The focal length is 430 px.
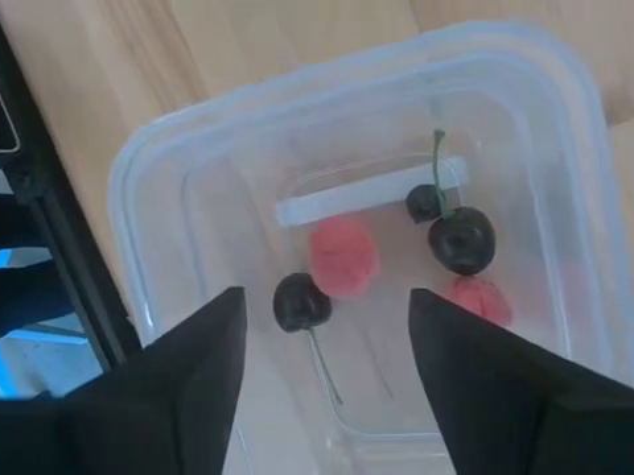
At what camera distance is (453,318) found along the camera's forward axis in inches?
3.35

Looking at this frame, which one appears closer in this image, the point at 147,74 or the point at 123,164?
the point at 123,164

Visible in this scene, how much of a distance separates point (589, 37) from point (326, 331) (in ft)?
0.510

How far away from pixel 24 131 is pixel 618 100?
265 millimetres

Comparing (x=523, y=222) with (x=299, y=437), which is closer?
(x=523, y=222)

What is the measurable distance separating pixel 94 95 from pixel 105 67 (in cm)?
1.5

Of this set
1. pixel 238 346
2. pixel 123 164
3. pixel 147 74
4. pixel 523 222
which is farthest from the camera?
pixel 147 74

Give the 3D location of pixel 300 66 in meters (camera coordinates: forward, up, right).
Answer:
(0.184, 0.074, -0.007)

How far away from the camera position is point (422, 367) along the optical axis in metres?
0.100

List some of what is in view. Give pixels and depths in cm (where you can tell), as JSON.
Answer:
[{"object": "tupperware", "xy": [562, 157]}, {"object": "tub", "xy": [155, 157], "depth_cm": 11.4}]

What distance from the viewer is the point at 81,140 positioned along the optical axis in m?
0.217

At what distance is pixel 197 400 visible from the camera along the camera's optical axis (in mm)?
64

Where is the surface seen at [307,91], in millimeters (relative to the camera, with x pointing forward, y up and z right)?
(102, 35, -2)

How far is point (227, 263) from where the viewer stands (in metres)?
0.208

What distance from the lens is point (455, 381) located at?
0.084 metres

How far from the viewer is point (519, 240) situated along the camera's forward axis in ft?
0.567

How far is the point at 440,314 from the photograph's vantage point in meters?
0.089

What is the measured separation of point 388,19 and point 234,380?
0.499 feet
